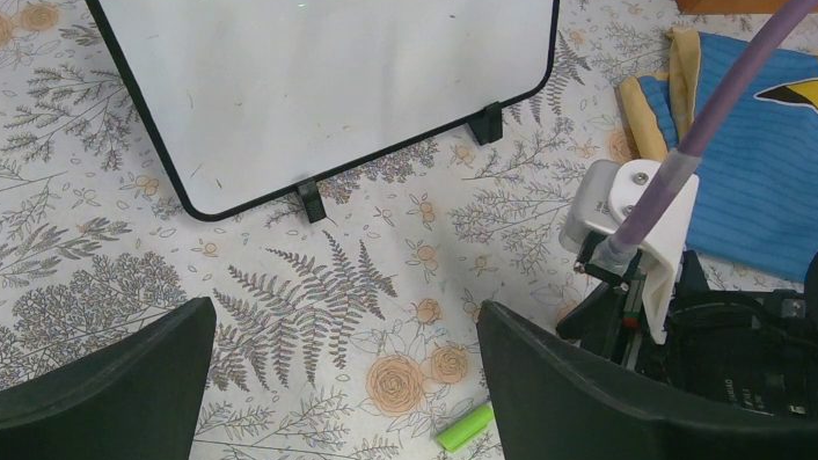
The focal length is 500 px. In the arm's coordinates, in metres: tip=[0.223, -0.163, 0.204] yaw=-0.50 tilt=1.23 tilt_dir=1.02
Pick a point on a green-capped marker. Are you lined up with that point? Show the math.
Green-capped marker: at (464, 431)
Where the gripper would land if it went straight down: (313, 377)
Error right in the image ≈ 0.098 m
Error up in the image ≈ -0.035 m
Image right, in the arm's axes = (cos(yaw), sin(yaw)) = (cos(-0.50), sin(-0.50)) = (0.878, -0.479)
Image up, in the arm's axes = (-sin(yaw), cos(yaw)) = (0.479, 0.878)
Move = error right × image right + error up × image up = 0.098 × (0.878, -0.479) + (-0.035) × (0.479, 0.878) = (0.069, -0.078) m
Target = tip + move = (0.223, -0.163) + (0.069, -0.078) = (0.292, -0.241) m
Distance to move = √(0.069² + (-0.078)²) = 0.104 m
Lined up (within 0.02 m)? 0.104 ≥ 0.02, so no
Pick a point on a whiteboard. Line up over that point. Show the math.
Whiteboard: at (297, 64)
Where the gripper would land if it went straight down: (313, 377)
Error right in the image ≈ -0.021 m
Error up in the image ≈ 0.173 m
Image right, in the arm's axes = (cos(yaw), sin(yaw)) = (cos(-0.50), sin(-0.50)) = (0.878, -0.479)
Image up, in the arm's axes = (-sin(yaw), cos(yaw)) = (0.479, 0.878)
Move = error right × image right + error up × image up = -0.021 × (0.878, -0.479) + 0.173 × (0.479, 0.878) = (0.064, 0.162) m
Target = tip + move = (0.223, -0.163) + (0.064, 0.162) = (0.287, -0.001) m
Distance to move = √(0.064² + 0.162²) = 0.174 m
Lined up before moving (within 0.02 m)? 0.174 ≥ 0.02, so no
